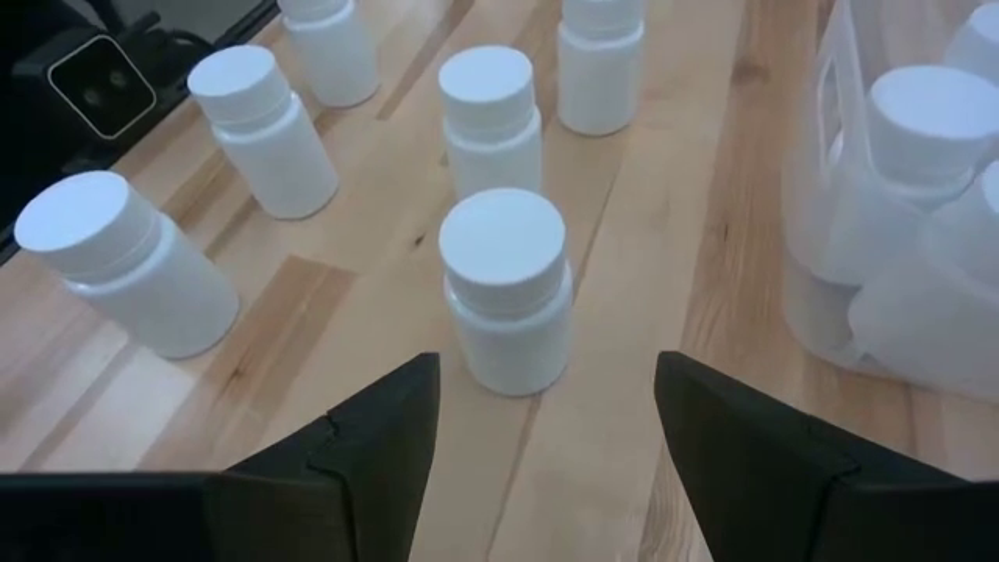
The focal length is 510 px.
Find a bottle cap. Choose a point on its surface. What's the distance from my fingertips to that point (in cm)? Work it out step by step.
Where the fingertips would meet: at (549, 371), depth: about 10.9 cm
Bottle cap: at (88, 224), depth: about 15.9 cm
Forward = object depth - fingertip depth = 15.9 - 10.9 = 5.0 cm
Right of the fingertips: about -14.0 cm
Down from the fingertips: about -3.8 cm
Total distance = sqrt(forward^2 + right^2 + down^2) = sqrt(5.0^2 + (-14.0)^2 + (-3.8)^2) = 15.3 cm
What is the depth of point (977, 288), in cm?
13.4
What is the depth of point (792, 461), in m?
0.06
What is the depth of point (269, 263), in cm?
23.5
